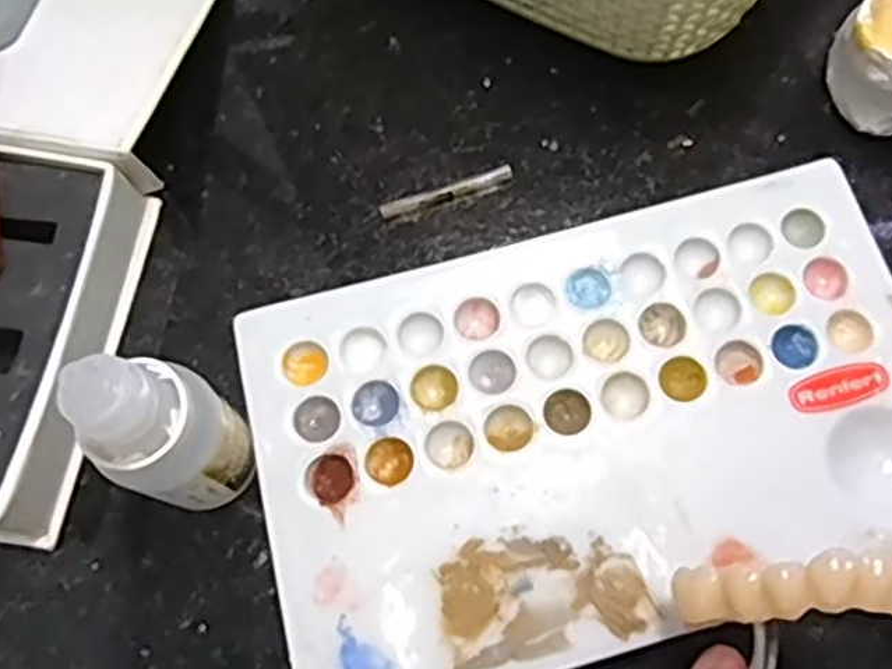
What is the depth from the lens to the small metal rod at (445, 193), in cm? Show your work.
Opposite edges: (380, 217), (513, 173)
True size across the line of sight ≈ 3.6 cm
Size in pixels = √((513 - 380)² + (217 - 173)²) = 140 px
Focal length ≈ 870 px
Depth = focal length × true size / size in pixels = 870 × 3.6 / 140 = 22.4 cm
